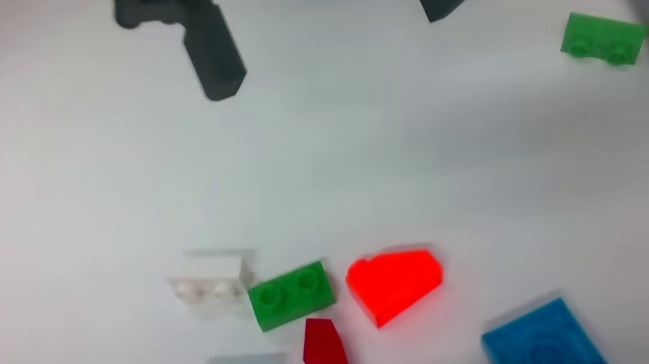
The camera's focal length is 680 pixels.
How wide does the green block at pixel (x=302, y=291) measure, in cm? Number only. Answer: 1.7
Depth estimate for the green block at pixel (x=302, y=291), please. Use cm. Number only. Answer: 25.5
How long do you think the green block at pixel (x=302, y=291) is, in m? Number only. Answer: 0.030
